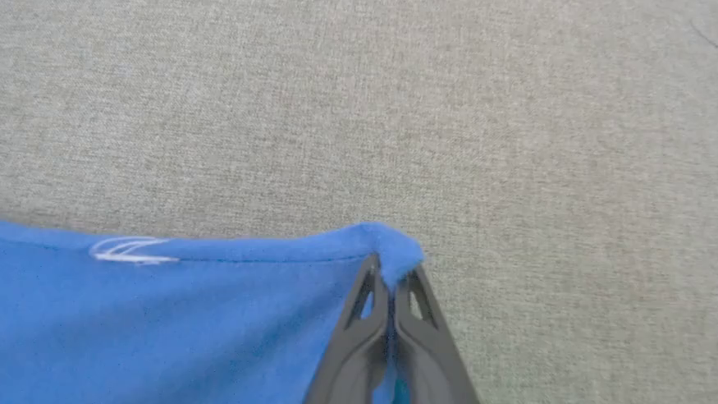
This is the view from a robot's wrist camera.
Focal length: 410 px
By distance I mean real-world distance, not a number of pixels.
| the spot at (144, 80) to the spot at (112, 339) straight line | 0.100 m. |
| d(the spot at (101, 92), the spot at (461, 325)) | 0.165 m. |
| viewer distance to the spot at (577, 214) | 0.157 m. |
